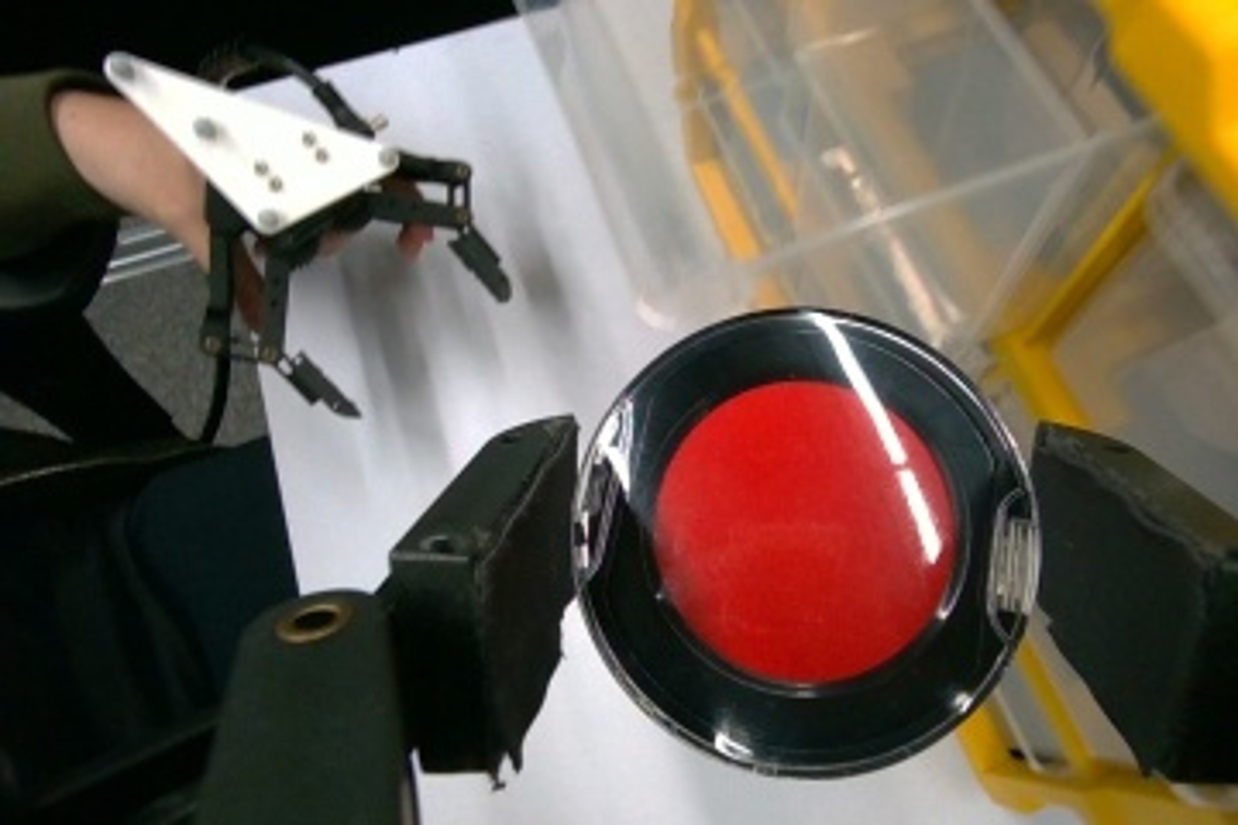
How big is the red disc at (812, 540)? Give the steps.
Physical size ≈ 3.3 cm
Edge pixels: (698, 426), (909, 637)
Apparent size = √((909 - 698)² + (637 - 426)²) = 298 px
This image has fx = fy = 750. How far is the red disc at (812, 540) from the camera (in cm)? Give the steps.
Distance = focal length · physical size / apparent size = 750 · 3.3 / 298 = 8.3 cm
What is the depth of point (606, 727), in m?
0.361
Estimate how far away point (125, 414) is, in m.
0.570
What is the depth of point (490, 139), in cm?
49.2
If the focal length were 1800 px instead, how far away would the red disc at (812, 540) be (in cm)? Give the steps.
Distance = focal length · physical size / apparent size = 1800 · 3.3 / 298 = 19.9 cm
